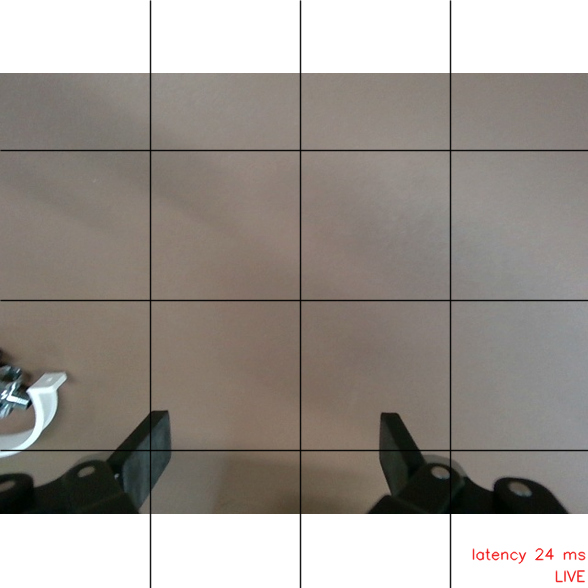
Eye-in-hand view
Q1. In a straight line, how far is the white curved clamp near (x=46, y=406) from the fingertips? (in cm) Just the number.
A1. 32.9

